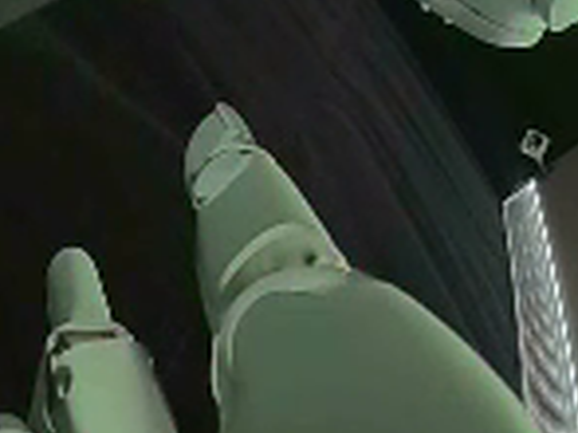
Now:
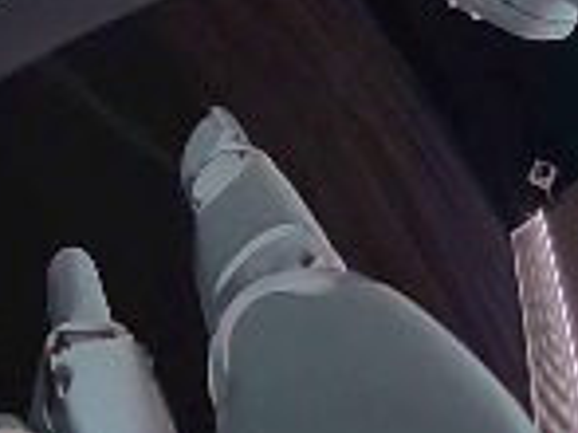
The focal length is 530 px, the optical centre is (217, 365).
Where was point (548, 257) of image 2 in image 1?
[540, 230]
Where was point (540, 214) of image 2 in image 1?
[532, 184]
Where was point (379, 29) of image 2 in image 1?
out of view
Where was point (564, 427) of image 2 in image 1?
[552, 387]
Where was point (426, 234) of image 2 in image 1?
[416, 201]
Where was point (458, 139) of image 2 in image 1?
[449, 107]
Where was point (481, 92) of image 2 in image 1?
[473, 60]
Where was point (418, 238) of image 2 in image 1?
[408, 204]
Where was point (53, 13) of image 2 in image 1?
out of view
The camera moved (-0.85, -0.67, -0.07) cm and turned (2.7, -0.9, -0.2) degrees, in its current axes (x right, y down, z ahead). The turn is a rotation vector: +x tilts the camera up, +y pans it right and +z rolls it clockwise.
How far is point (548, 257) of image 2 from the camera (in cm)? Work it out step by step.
Same point in image 1: (540, 230)
Lens distortion: too large to triangulate
Depth ≈ 228.1 cm
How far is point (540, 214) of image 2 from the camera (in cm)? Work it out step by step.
Same point in image 1: (532, 184)
Lens distortion: too large to triangulate
Depth ≈ 248.5 cm
